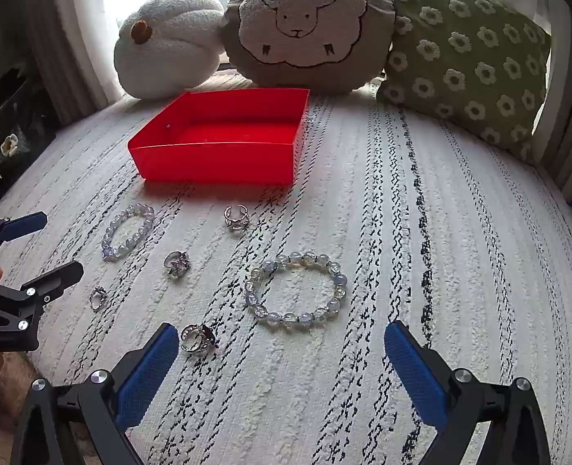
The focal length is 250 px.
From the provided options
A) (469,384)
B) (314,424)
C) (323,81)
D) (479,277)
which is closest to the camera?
(469,384)

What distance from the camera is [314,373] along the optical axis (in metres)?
0.148

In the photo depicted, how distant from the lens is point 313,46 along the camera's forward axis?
1.202 ft

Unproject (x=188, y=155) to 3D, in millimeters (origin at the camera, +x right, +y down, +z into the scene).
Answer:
(-102, -84, 246)

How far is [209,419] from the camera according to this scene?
126 mm

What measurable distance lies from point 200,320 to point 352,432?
0.444 feet

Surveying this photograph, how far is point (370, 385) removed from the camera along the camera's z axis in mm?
140

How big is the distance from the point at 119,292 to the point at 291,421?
0.180 meters

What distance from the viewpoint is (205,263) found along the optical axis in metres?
0.206

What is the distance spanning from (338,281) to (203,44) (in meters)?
0.564

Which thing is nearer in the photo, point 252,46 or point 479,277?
point 479,277

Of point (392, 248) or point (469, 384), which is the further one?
point (392, 248)

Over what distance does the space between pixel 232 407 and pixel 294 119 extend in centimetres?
37.3

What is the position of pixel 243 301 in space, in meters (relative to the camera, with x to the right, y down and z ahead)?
(-0.032, 0.052, 0.184)

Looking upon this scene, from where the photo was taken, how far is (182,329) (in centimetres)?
16.8

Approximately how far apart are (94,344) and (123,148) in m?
0.351

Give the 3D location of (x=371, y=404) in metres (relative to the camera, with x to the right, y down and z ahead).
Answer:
(0.058, 0.112, 0.131)

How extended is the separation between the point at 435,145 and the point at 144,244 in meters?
0.426

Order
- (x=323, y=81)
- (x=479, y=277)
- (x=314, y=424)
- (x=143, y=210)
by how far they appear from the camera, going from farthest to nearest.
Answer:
(x=323, y=81), (x=143, y=210), (x=479, y=277), (x=314, y=424)

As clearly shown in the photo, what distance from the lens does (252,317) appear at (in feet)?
0.576

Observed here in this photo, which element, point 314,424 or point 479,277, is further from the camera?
point 479,277

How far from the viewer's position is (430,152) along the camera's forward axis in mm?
321

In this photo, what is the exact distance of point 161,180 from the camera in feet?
0.926
